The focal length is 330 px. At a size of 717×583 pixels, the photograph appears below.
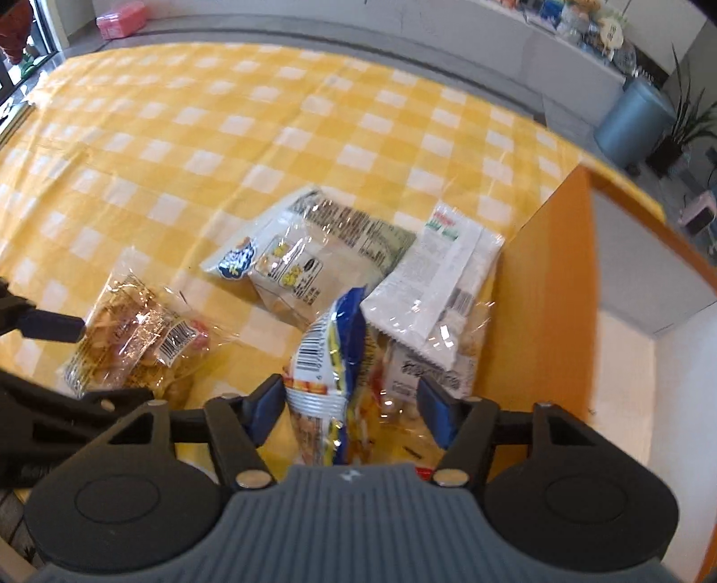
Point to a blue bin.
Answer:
(632, 121)

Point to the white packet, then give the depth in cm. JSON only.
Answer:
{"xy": [443, 286], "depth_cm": 20.3}

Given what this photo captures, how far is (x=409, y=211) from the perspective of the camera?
254 millimetres

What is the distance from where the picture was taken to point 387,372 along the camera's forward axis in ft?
0.62

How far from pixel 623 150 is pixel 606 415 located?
1.38m

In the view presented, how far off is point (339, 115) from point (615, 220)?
25.8 cm

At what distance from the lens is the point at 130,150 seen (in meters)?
0.26

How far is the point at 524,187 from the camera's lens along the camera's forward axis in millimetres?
284

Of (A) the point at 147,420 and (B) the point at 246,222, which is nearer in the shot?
(A) the point at 147,420

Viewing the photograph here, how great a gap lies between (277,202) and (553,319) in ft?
0.64

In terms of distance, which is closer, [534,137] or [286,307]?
[286,307]

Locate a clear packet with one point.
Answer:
(425, 372)

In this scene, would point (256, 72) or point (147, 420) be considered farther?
point (256, 72)

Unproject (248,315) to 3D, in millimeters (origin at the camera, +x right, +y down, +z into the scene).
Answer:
(-68, 9, 210)

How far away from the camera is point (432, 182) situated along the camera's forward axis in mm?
269

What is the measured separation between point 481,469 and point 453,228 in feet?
0.68

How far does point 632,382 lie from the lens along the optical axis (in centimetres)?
21.7

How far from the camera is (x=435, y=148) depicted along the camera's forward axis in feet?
0.94

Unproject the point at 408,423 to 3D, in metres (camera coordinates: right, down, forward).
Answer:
(0.033, 0.072, 0.190)

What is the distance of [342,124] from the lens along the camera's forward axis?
0.29 metres
